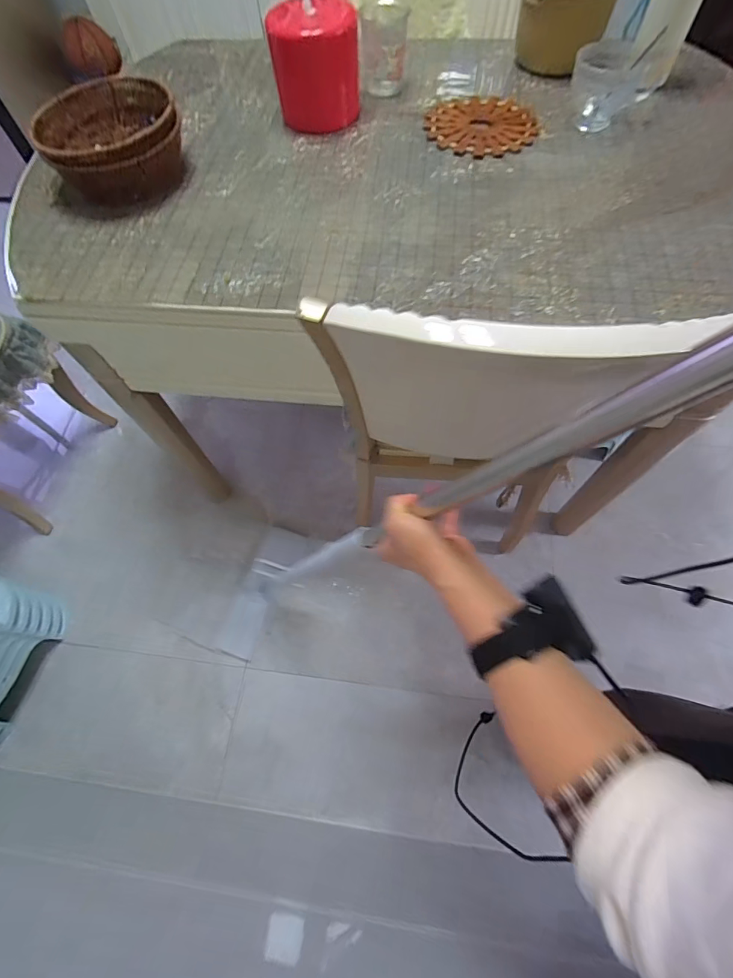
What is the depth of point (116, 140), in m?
0.651
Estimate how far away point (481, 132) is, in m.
0.724
